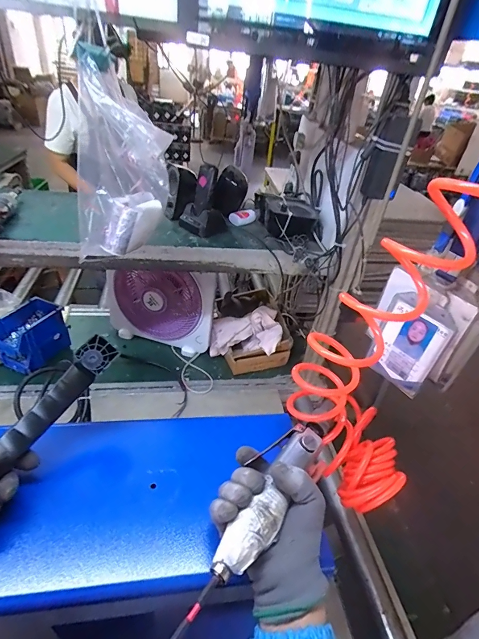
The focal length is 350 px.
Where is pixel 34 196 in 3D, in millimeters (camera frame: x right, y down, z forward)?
(-500, -300, 855)

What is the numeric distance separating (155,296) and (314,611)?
796 mm

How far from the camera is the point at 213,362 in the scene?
105.0cm

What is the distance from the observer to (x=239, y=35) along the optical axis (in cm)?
48.1

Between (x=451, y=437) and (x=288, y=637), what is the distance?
2306 mm

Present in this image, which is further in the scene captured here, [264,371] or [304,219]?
[264,371]

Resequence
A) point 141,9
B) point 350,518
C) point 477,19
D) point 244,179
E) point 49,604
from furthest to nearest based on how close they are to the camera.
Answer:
point 244,179 > point 350,518 > point 141,9 > point 477,19 > point 49,604

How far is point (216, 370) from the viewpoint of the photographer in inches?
40.79

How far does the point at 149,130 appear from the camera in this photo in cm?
48.4

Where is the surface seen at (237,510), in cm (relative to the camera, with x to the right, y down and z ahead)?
(-0.2, 17.6, 32.3)

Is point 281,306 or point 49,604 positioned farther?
point 281,306

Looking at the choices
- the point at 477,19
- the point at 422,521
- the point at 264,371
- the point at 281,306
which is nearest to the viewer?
the point at 477,19

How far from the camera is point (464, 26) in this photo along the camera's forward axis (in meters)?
0.494

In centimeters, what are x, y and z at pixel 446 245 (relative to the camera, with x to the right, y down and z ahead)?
(21.5, -7.7, 36.6)

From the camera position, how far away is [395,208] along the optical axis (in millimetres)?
1006

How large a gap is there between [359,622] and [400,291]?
2.855ft

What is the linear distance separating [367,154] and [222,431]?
53.5 cm

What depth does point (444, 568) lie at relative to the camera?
1901 mm

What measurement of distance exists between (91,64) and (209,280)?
53.4cm

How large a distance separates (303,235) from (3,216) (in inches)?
24.17

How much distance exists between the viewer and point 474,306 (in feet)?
1.184

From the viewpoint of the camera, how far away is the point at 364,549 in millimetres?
697

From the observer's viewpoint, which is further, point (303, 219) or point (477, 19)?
point (303, 219)
